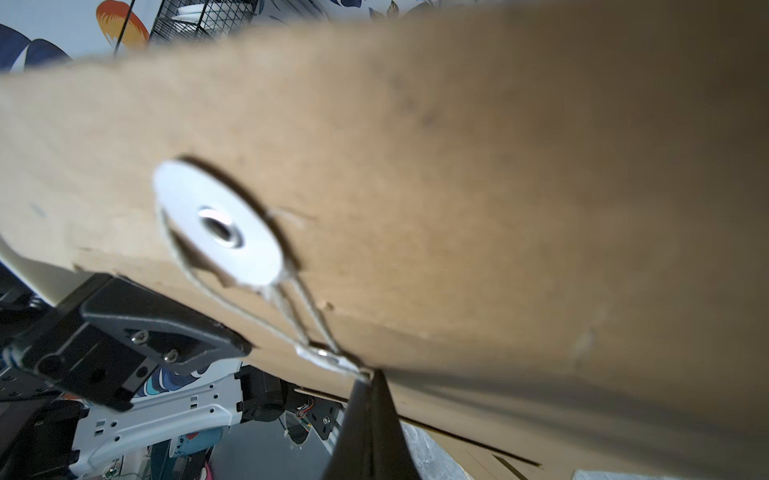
Relative to the jaws and in their own frame, the file bag near (x=457, y=187) is 1 centimetre to the right, 8 centimetres up and 3 centimetres back.
